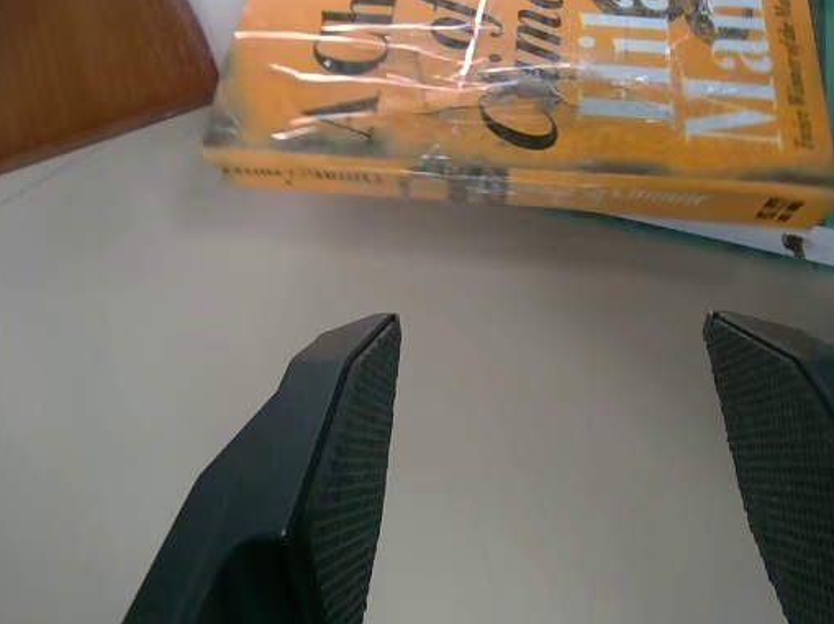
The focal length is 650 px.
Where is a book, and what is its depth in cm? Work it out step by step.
Pixel: (485, 48)
Edge pixels: (240, 28), (818, 71)
Apparent size = sqrt((818 - 240)^2 + (71 - 28)^2) = 580 px
Actual size ≈ 24.1 cm
Depth = focal length * actual size / apparent size = 650 * 24.1 / 580 = 27.0 cm
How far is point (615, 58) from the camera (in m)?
0.26
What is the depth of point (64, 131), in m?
0.31
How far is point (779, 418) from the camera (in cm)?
7.9
